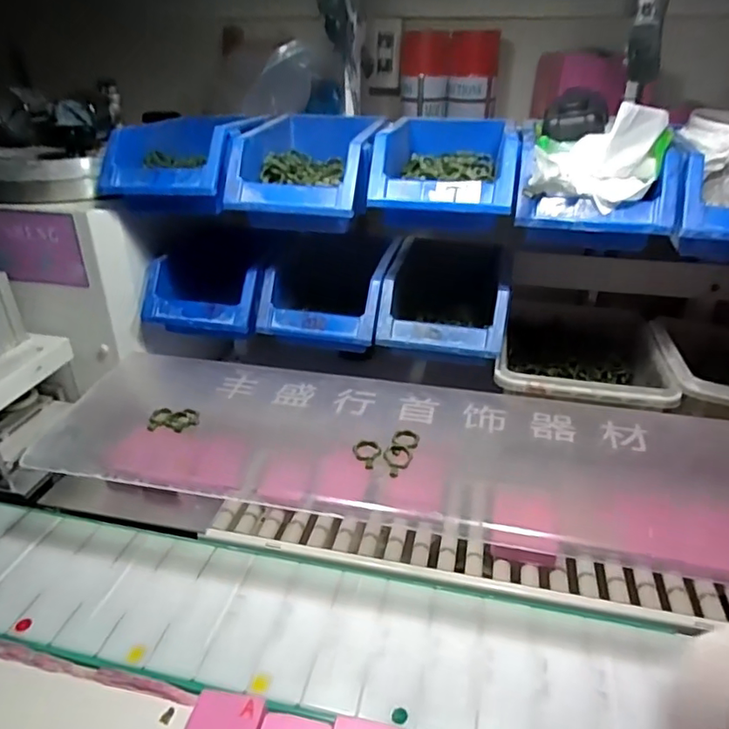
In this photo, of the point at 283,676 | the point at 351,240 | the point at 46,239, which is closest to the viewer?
the point at 283,676

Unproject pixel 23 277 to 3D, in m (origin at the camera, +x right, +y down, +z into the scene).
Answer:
(-0.367, -0.093, 0.604)

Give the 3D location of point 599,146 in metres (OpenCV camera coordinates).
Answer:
(0.191, -0.177, 0.456)

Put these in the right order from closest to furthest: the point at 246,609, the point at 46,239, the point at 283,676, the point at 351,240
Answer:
the point at 283,676
the point at 246,609
the point at 46,239
the point at 351,240

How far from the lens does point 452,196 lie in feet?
1.551

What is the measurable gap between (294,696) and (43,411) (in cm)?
42.7

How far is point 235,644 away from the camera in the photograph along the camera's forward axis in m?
0.406

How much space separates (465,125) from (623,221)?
0.228 metres

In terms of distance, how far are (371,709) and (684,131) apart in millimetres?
531

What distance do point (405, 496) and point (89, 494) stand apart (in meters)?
0.323

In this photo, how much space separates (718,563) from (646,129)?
36.9cm

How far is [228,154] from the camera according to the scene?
1.714 ft

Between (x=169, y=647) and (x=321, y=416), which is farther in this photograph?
(x=321, y=416)

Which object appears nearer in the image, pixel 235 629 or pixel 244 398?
pixel 235 629

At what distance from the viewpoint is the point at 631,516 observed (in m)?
0.520

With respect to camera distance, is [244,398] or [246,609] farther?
[244,398]

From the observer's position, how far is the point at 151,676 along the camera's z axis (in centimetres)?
38.9

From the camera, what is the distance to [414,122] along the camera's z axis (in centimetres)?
59.9

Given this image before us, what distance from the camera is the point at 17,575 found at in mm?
460

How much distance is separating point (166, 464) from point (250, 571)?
151mm

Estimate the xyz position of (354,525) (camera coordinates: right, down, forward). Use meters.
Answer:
(-0.009, 0.149, 0.522)

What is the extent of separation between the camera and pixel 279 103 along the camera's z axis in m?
0.631

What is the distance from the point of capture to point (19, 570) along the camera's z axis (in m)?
0.464
